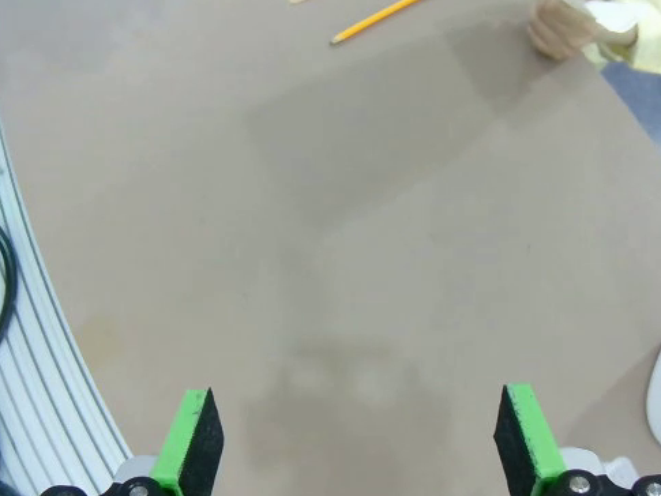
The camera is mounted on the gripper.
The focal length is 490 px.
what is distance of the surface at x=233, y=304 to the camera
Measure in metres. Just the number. 0.406
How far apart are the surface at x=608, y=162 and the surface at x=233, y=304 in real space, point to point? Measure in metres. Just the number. 0.384
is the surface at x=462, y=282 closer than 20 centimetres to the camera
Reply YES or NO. NO.
